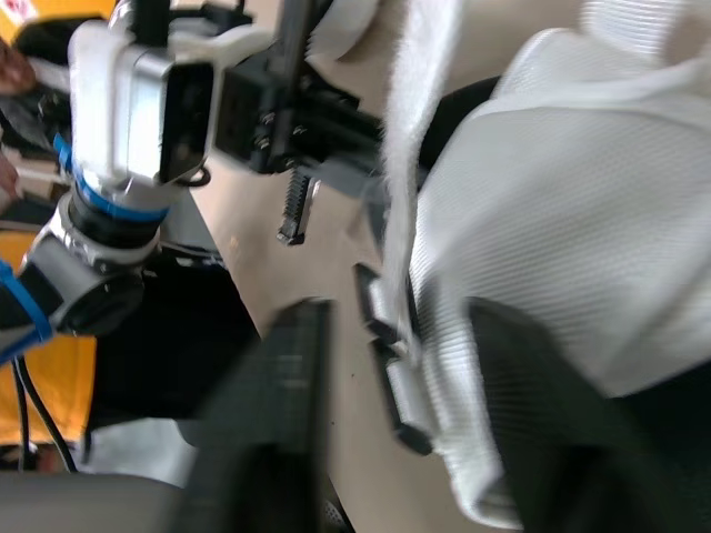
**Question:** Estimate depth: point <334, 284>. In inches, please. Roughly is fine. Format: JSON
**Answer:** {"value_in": 10}

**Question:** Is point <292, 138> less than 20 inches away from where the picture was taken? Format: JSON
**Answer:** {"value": true}

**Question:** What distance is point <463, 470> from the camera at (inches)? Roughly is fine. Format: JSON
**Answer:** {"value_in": 4}

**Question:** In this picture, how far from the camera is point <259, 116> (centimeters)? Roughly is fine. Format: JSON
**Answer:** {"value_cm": 17}

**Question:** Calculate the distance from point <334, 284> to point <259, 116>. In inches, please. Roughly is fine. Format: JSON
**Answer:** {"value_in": 4}

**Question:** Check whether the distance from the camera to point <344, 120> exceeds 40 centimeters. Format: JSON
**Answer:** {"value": false}

